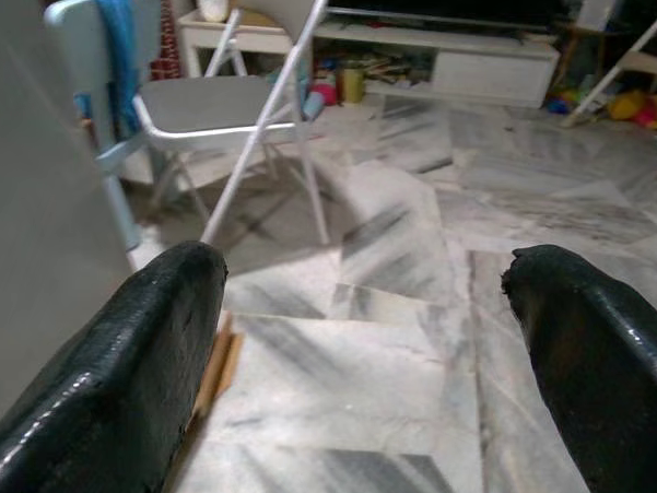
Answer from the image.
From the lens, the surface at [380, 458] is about 848 millimeters away.
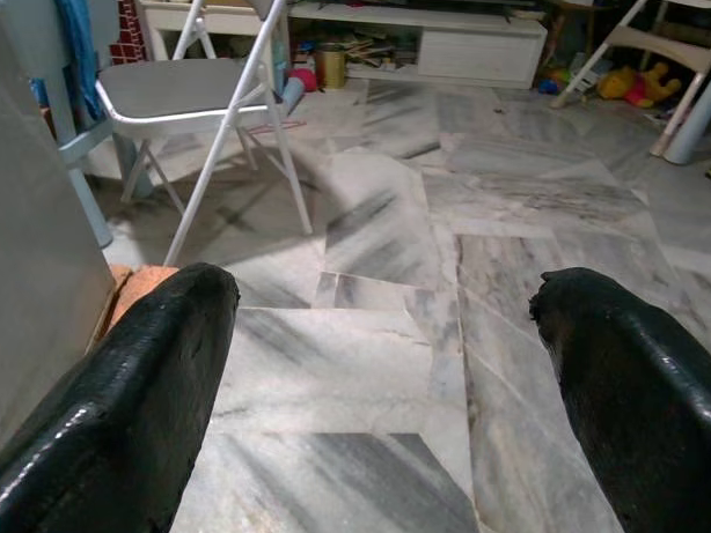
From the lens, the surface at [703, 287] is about 1272 millimeters away.
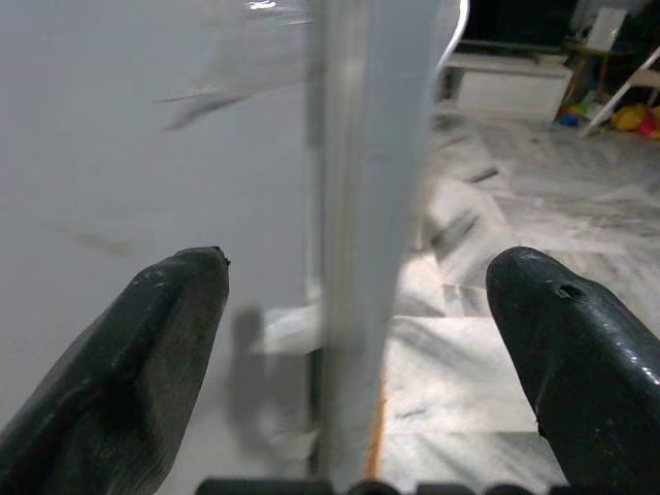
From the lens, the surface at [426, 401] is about 928 millimeters away.
